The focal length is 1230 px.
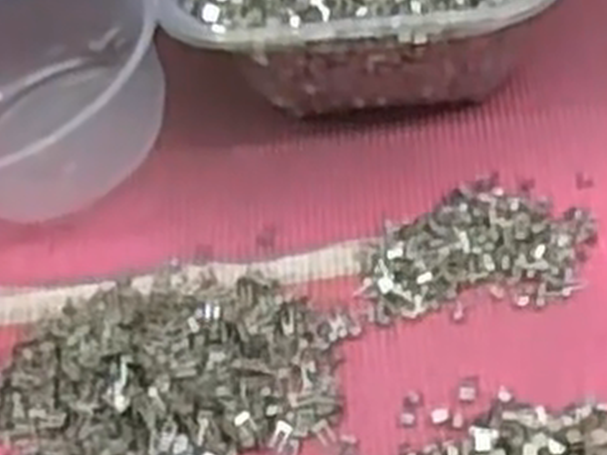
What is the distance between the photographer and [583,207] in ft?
1.64

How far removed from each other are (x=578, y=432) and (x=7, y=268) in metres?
0.25

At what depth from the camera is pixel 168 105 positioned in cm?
55.6

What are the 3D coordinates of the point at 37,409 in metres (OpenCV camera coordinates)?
(-0.099, 0.069, 0.491)

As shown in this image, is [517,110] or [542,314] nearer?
[542,314]

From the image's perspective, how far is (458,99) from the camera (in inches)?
21.39

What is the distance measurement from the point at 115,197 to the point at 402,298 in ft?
0.47

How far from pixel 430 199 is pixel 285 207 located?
0.06m

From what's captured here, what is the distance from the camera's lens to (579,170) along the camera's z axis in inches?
20.31

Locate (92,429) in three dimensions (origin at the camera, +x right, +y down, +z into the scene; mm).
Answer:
(-77, 75, 479)

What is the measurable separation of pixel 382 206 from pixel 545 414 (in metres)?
0.13

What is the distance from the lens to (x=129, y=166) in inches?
21.97

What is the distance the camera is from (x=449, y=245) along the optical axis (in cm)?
49.8

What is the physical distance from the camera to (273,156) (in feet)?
1.83

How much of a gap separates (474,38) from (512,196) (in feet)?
0.22

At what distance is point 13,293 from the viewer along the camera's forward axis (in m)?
0.54

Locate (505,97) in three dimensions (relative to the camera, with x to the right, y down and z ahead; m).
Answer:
(0.091, -0.059, 0.549)

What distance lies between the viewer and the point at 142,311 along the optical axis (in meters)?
0.50
